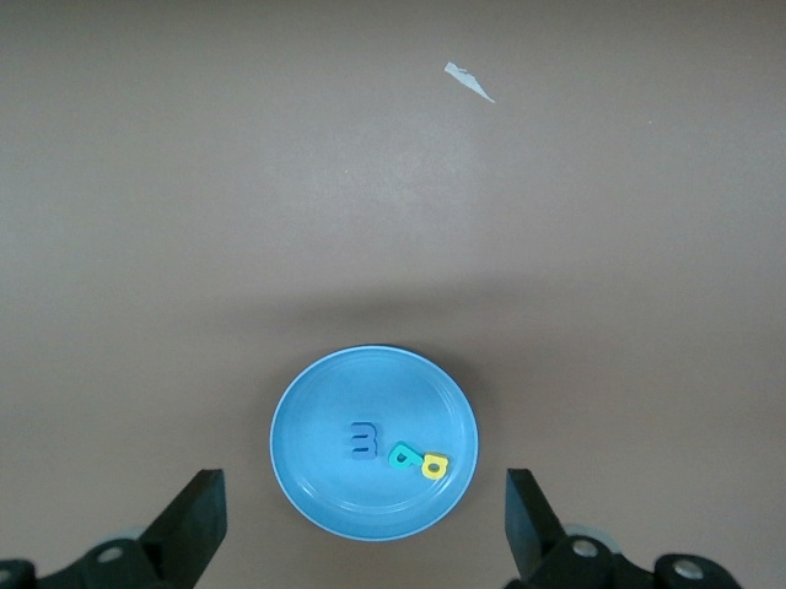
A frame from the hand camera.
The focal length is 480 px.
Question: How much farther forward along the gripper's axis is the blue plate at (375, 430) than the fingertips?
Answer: That'd be 29.3 centimeters.

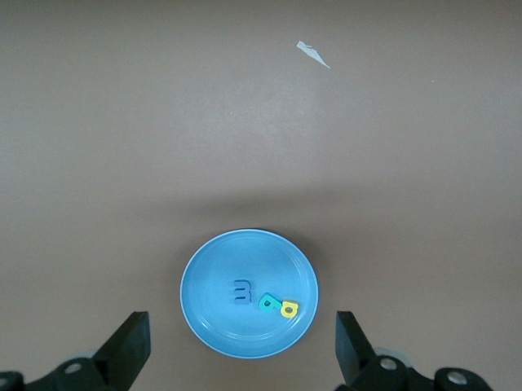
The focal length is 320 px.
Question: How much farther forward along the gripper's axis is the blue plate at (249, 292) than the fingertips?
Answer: That'd be 29.4 centimeters.

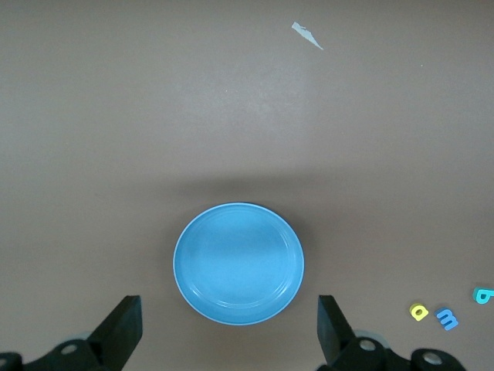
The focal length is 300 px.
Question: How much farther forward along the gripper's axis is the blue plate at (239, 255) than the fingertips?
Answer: That'd be 29.8 centimeters.

